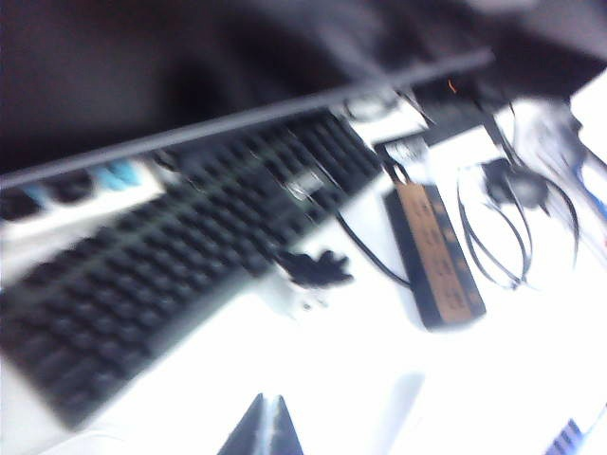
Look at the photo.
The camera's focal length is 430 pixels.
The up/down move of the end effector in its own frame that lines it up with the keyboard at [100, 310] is 15.4cm down.
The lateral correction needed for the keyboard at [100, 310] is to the left.
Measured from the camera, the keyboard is 35.9cm away.
